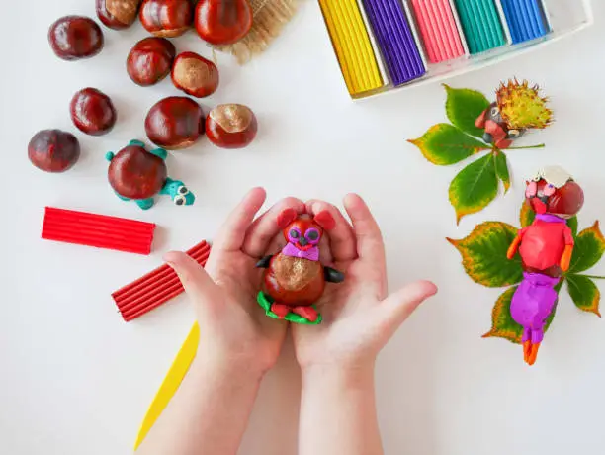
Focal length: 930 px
**Question:** Range to the spot at pixel (41, 115)? I need it in centimeters.
**Answer:** 55.0

**Question:** From where this photo was taken, how far away is the spot at pixel (370, 154)? I need it in centimeters.
**Answer:** 55.5

**Question:** Give the depth of the green spiky shell near (523, 106) relative to the camera. I need it in centimeters.
**Answer:** 51.9

**Question:** From where this photo was taken, how far away is the chestnut near (174, 123)? I need it in centimeters.
**Answer:** 53.0

**Question:** Compute the depth of the spot at pixel (455, 344) in camera coordinates. I need it in centimeters.
**Answer:** 55.1

**Question:** Say the depth of the spot at pixel (367, 323). I need it in centimeters.
**Answer:** 48.6

